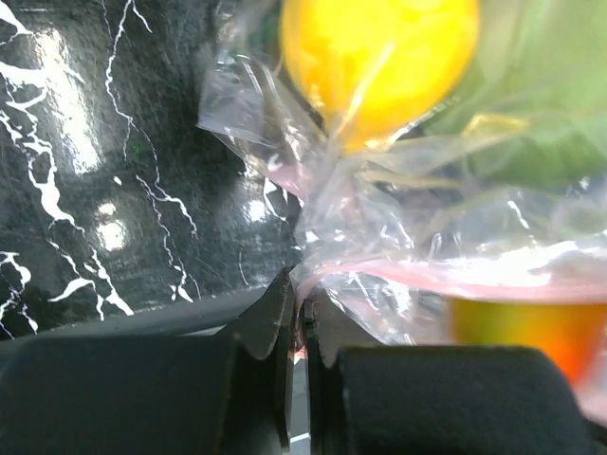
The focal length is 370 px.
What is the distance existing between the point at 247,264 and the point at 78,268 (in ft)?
0.293

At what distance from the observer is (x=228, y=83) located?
0.171 metres

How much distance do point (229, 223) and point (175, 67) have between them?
3.25 inches

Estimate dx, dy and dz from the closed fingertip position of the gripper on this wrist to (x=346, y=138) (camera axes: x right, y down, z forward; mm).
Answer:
(21, -62, 22)

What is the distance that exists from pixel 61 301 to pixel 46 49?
0.412 feet

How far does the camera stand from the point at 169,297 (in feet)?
0.712

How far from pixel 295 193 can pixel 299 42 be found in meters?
0.080

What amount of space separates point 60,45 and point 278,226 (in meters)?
0.130

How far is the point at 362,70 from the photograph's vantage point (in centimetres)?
15.0

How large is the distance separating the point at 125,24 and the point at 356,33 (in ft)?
0.308

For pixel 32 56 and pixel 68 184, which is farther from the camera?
pixel 68 184

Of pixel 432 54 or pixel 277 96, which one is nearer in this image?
pixel 432 54

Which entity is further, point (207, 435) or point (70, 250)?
point (70, 250)

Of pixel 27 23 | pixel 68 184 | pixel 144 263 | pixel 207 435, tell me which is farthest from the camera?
pixel 144 263

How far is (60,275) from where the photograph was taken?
190 mm

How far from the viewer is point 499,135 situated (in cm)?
21.1

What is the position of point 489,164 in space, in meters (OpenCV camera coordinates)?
(0.108, -0.039, 0.214)

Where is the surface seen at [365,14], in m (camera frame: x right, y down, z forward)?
(0.024, -0.084, 0.142)

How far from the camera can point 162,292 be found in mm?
214

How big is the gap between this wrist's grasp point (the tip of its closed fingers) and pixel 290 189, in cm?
7.0

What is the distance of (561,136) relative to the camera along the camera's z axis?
21.4cm

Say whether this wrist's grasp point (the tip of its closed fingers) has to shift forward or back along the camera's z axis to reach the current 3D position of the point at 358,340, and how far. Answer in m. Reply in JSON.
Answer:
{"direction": "back", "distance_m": 0.071}

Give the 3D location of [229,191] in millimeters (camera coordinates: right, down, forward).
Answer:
(-41, -21, 198)

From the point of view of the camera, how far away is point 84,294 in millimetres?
200

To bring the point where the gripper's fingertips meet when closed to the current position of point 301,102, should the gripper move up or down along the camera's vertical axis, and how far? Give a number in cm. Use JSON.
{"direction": "up", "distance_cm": 7.9}

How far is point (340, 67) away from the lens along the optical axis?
0.150m

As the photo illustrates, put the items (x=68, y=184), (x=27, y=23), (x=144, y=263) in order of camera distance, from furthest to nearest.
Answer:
1. (x=144, y=263)
2. (x=68, y=184)
3. (x=27, y=23)
